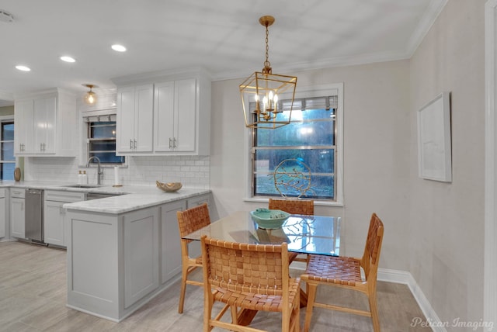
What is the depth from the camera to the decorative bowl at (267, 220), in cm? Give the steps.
Opposite edges: (250, 212), (290, 216)
Actual span parallel to the image plane ≈ 31.2 cm
Span in pixels = √((290 - 250)² + (216 - 212)²) = 40 px
Focal length ≈ 270 px
Distance = focal length · actual span / span in pixels = 270 · 31.2 / 40 = 210.6 cm
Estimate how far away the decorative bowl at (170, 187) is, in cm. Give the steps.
Opposite edges: (156, 185), (182, 186)
Actual span parallel to the image plane ≈ 33.1 cm
Span in pixels = √((182 - 156)² + (186 - 185)²) = 26 px
Distance = focal length · actual span / span in pixels = 270 · 33.1 / 26 = 343.7 cm
